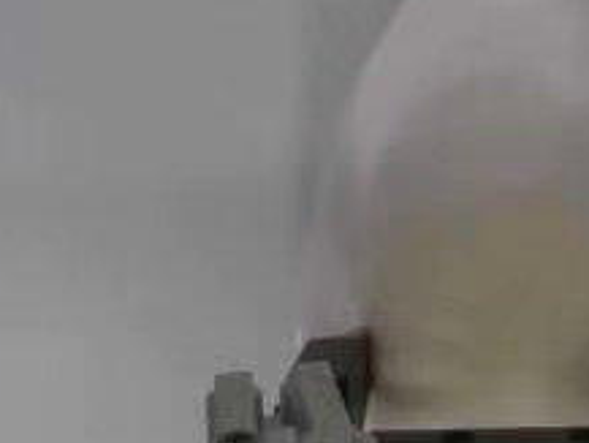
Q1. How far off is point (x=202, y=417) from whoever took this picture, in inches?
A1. The camera is 11.1 in from point (x=202, y=417).

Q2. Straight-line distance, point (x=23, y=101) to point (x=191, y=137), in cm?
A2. Around 5.5 cm.

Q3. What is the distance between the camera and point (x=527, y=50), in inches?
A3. Point (x=527, y=50) sits about 9.3 in away.

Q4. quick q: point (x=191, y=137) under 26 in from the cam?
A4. yes

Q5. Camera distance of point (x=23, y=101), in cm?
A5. Somewhere near 29.5 cm.

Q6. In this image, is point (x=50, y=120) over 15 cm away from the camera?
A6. yes

